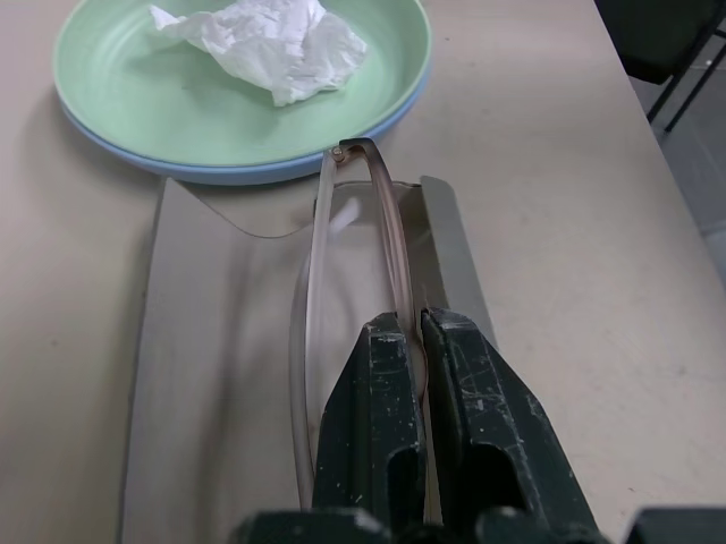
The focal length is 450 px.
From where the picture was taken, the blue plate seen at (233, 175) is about 0.179 metres away.
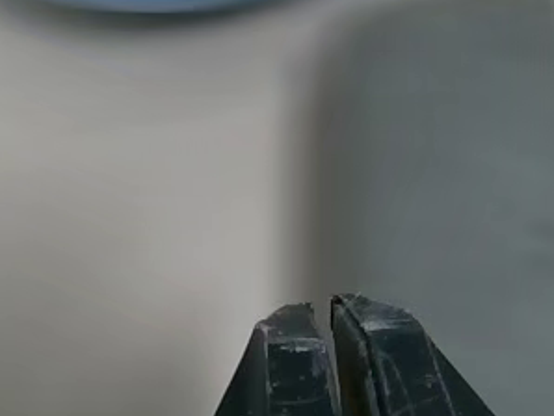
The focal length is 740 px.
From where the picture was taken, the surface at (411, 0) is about 0.198 metres away.
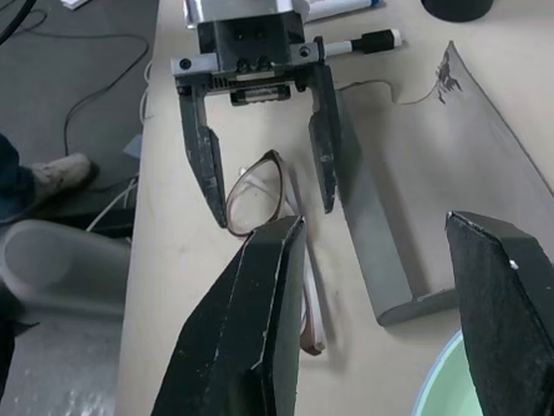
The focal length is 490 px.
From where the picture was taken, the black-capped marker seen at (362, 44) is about 0.342 metres away.
